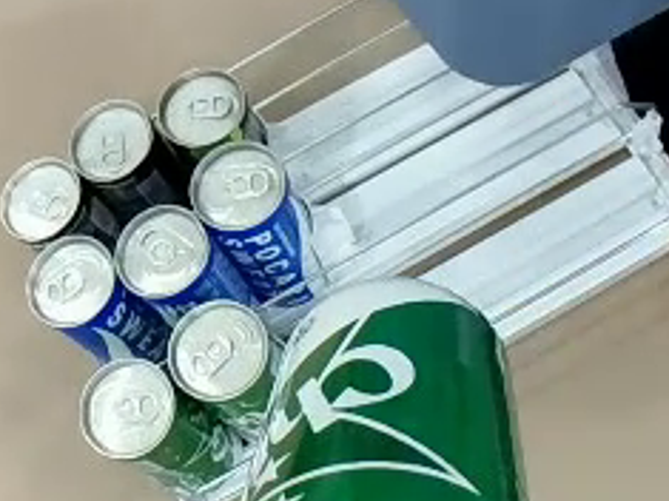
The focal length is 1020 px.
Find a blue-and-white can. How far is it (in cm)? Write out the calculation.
Position in the image: (240, 194)
Edge pixels: (225, 250), (300, 203)
Size in pixels = √((300 − 225)² + (250 − 203)²) = 89 px
Actual size ≈ 4.7 cm
Distance from the camera = focal length × actual size ÷ size in pixels = 1020 × 4.7 ÷ 89 = 53.9 cm
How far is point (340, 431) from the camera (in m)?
0.146
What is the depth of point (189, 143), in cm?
55.9
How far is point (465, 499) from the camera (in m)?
0.135
